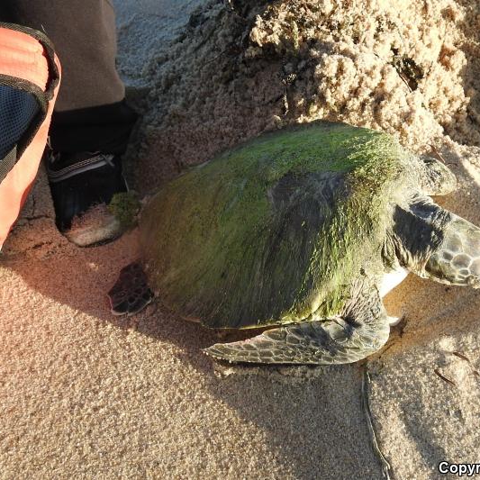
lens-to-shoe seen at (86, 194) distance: 108.7 centimeters
